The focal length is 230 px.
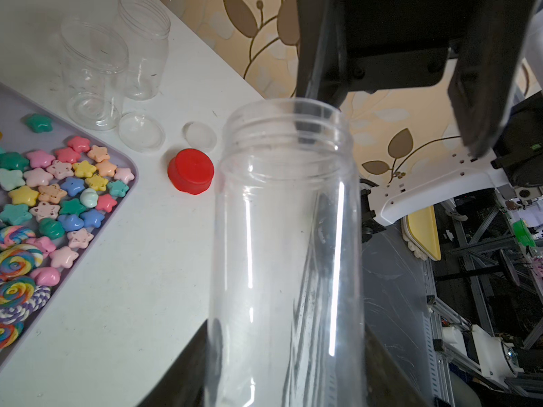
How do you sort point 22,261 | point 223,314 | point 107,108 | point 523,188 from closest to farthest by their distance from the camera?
point 223,314, point 22,261, point 523,188, point 107,108

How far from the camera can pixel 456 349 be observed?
0.659 metres

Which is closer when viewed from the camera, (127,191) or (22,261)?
(22,261)

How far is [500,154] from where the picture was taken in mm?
313

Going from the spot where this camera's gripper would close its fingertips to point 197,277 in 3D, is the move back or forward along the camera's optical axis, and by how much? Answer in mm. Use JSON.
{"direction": "forward", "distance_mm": 255}

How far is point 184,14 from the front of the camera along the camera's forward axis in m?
0.594

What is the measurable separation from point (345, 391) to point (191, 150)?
384 mm

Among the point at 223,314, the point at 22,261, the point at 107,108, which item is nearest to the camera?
the point at 223,314

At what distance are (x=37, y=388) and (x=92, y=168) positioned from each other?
0.224 metres

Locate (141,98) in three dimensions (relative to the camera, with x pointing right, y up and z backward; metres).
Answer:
(-0.221, 0.168, -0.404)

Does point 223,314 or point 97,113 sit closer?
point 223,314

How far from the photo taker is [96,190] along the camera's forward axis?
0.309m

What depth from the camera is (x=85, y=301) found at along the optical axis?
274mm

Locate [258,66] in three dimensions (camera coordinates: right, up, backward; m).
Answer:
(-0.035, 0.353, -0.632)

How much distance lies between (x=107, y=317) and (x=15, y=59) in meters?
0.343

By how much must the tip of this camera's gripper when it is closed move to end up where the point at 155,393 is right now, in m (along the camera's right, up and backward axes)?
(-0.037, 0.003, 0.033)

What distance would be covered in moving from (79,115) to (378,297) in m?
0.693

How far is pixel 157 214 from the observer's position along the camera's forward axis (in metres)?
0.352

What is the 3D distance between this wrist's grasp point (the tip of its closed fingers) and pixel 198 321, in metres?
0.278

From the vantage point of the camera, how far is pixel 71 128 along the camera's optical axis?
1.057ft

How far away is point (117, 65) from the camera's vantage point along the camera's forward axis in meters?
0.288

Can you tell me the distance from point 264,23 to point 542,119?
0.559 m

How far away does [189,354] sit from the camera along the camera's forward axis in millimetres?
75

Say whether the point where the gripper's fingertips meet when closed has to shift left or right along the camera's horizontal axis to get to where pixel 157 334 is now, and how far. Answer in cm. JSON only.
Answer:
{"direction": "left", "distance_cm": 14.9}

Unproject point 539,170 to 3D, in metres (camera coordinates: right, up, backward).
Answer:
(0.355, 0.041, -0.278)

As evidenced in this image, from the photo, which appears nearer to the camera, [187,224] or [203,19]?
[187,224]

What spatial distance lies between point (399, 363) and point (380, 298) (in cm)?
13.8
